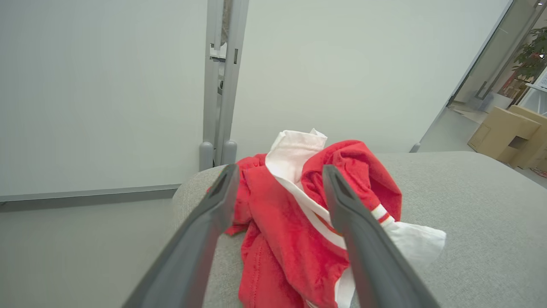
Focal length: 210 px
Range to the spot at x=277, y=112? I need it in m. 0.676 metres
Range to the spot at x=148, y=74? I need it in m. 0.497 metres
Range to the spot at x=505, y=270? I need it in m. 0.278 metres
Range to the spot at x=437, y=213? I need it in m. 0.358 metres
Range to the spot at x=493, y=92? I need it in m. 2.961 metres
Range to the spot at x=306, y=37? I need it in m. 0.559 metres
